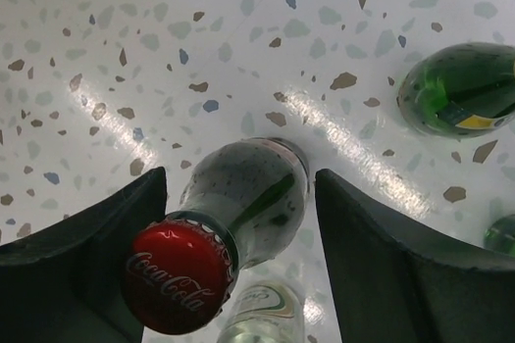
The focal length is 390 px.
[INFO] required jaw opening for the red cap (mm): 27
